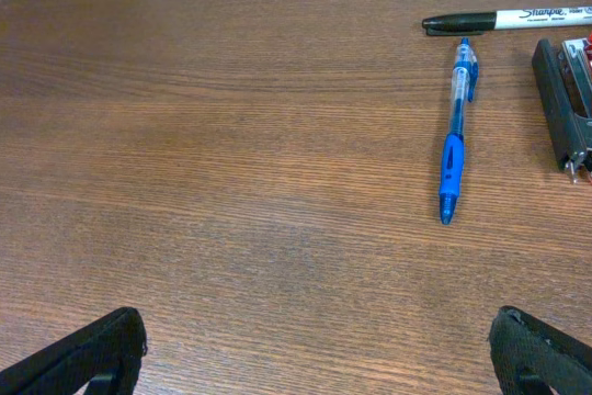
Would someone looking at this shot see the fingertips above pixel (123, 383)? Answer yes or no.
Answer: Yes.
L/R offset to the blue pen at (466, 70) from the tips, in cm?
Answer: 9.5 centimetres right, more or less.
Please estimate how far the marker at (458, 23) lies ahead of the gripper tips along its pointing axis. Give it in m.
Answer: About 0.216 metres along the axis.
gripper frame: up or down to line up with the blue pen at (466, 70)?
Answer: It's up.
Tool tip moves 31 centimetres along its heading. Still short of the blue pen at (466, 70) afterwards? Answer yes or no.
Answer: No
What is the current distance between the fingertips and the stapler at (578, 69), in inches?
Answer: About 8.6 inches straight-line.
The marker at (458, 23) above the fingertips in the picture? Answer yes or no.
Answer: Yes.
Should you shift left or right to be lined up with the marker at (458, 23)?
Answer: Right for the marker at (458, 23).
